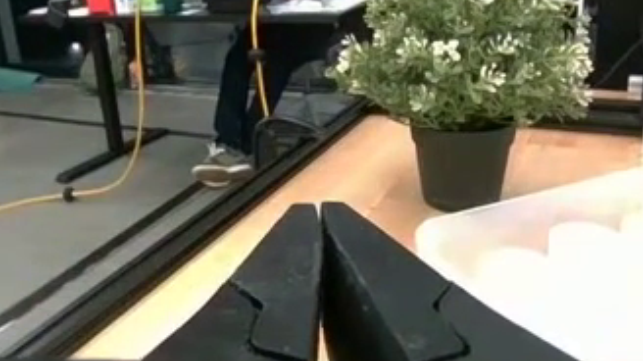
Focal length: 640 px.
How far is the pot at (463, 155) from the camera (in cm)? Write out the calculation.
Actual size: about 6.8 cm
Edge pixels: (419, 170), (505, 168)
Size in the image = sqrt((505 - 419)^2 + (170 - 168)^2) = 86 px
Distance from the camera = focal length * actual size / size in the image = 640 * 6.8 / 86 = 50.6 cm
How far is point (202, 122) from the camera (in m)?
3.45
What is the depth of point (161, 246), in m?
0.49
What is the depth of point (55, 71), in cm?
446.8
